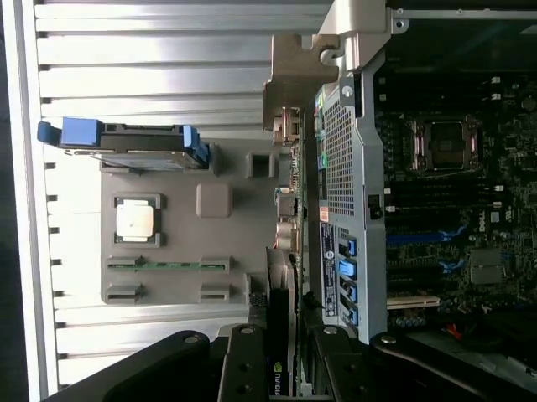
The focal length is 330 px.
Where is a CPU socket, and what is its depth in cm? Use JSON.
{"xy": [445, 142], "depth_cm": 41.8}
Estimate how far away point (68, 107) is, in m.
0.408
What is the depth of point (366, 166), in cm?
26.0
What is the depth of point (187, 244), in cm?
41.2
